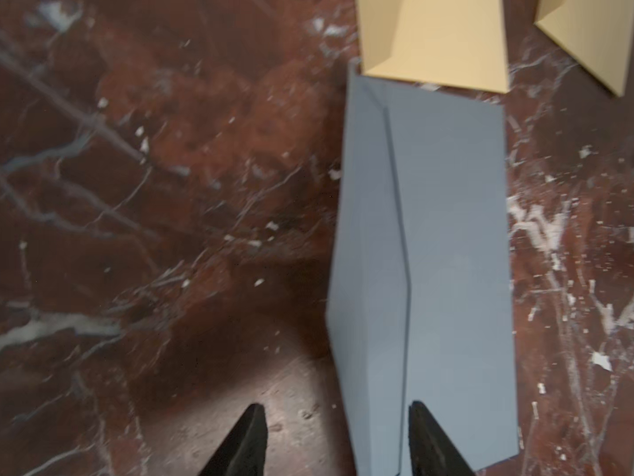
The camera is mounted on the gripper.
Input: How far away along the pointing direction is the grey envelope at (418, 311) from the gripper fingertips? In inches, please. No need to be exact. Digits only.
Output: 3
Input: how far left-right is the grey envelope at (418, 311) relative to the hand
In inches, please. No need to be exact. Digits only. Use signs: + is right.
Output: 2
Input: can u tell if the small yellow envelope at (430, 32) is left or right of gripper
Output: right
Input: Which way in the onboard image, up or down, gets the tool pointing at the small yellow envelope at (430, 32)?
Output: up
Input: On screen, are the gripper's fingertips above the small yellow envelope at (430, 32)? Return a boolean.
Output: False
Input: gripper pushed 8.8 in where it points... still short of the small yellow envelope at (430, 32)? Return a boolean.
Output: False
